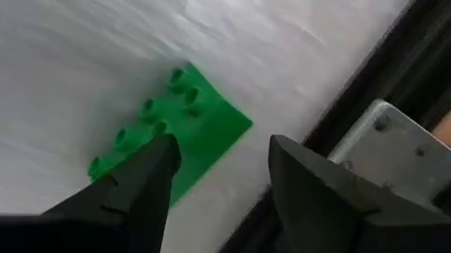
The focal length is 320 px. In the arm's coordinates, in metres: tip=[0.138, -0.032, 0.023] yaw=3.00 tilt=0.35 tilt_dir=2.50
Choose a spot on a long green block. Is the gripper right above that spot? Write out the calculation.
Long green block: at (204, 132)
Spot straight below the gripper: (220, 142)
Offset right in the picture ≈ -0.006 m
Offset up in the picture ≈ 0.004 m
Picture right, in the arm's axes = (cos(yaw), sin(yaw)) = (cos(3.00), sin(3.00)) = (-0.990, 0.141)
Picture up, in the arm's axes = (-sin(yaw), cos(yaw)) = (-0.141, -0.990)
Move = offset right * picture right + offset up * picture up = -0.006 * (-0.990, 0.141) + 0.004 * (-0.141, -0.990) = (0.005, -0.005) m
Goal = tip + move = (0.138, -0.032) + (0.005, -0.005) = (0.143, -0.037) m
Length of the move = sqrt(0.005^2 + (-0.005)^2) = 0.007 m
Lined up (within 0.02 m)? 0.007 < 0.02, so yes
